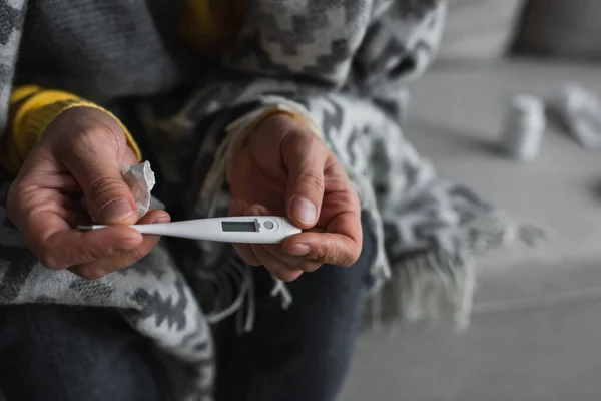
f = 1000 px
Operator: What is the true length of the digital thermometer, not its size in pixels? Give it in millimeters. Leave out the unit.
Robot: 125
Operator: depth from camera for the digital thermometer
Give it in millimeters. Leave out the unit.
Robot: 563
